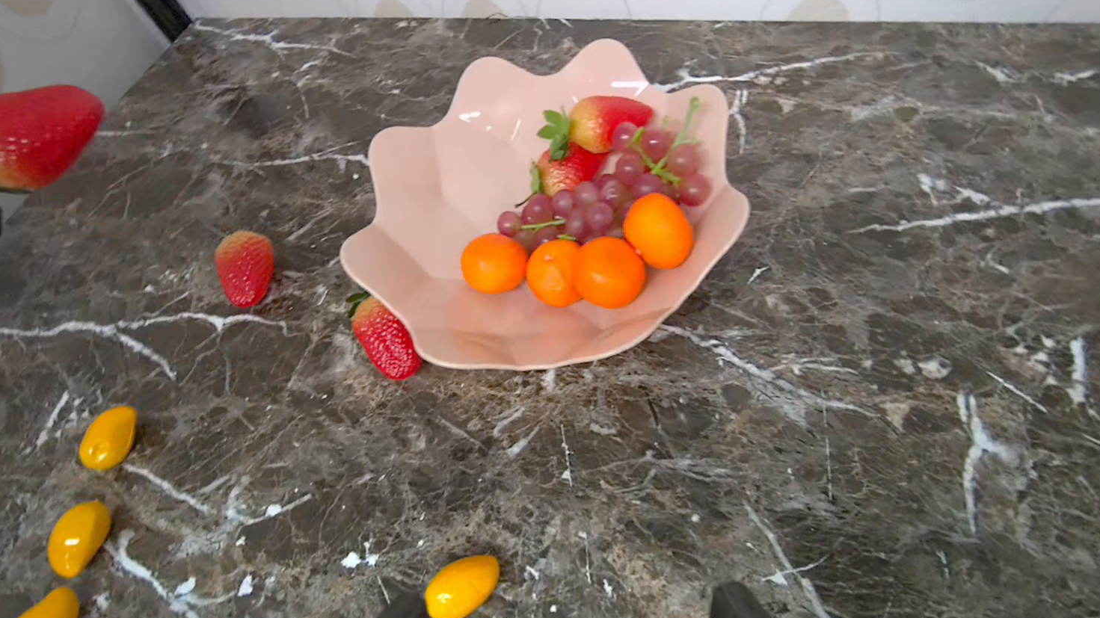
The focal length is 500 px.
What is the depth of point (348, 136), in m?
0.471
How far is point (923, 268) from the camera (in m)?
0.317
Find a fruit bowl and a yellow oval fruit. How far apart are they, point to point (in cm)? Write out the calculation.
Fruit bowl: at (450, 172), depth: about 37.6 cm
Yellow oval fruit: at (106, 444), depth: about 32.7 cm
Gap in the image plane: about 27.8 cm
Depth gap = 37.6 - 32.7 = 4.9 cm
Straight-line distance = sqrt(gap in the image plane^2 + depth gap^2) = sqrt(27.8^2 + 4.9^2) = 28.2 cm
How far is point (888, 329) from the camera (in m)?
0.302
